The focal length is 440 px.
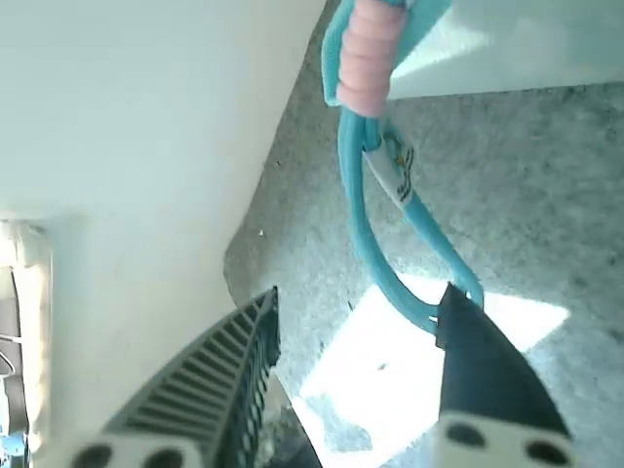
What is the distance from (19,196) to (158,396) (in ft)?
1.475

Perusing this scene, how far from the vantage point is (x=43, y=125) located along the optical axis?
0.410 meters

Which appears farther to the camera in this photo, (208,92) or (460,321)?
(208,92)

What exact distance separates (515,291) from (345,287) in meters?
0.168

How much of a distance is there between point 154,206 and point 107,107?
149 millimetres

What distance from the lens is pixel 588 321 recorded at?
28.4 cm

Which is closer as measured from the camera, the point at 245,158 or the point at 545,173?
the point at 545,173

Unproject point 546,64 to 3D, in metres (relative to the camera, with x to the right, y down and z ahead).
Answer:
(0.152, -0.112, 0.287)

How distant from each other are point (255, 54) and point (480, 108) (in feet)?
0.817

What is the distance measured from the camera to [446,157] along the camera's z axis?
1.149ft

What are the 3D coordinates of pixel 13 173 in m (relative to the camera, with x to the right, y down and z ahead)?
(-0.288, -0.062, 0.426)

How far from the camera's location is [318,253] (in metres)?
0.469

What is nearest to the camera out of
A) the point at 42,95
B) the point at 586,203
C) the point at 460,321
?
the point at 460,321

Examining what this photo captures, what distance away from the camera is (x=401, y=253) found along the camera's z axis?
0.382 meters

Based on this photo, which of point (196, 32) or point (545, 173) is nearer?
point (545, 173)

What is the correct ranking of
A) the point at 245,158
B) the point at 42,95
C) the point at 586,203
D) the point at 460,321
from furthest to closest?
1. the point at 245,158
2. the point at 42,95
3. the point at 586,203
4. the point at 460,321

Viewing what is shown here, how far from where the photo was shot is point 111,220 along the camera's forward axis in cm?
53.3

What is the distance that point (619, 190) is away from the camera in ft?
0.863

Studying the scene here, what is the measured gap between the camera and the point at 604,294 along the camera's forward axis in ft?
0.905

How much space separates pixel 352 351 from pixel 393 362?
51 mm

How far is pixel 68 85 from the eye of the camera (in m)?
0.398

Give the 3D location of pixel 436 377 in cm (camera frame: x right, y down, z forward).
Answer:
(10.3, 11.7, 36.7)

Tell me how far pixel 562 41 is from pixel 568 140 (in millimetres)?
63
